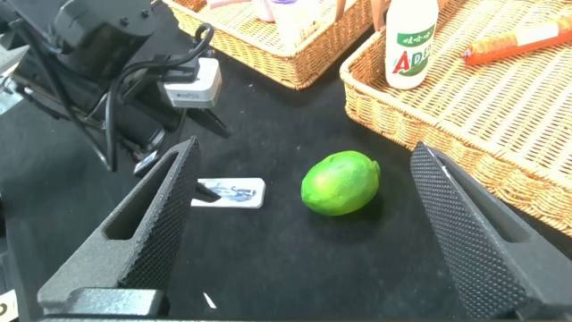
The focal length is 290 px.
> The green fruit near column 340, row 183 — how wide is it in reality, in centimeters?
Close to 7.7 cm.
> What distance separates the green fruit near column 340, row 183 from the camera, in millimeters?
Roughly 281 mm.
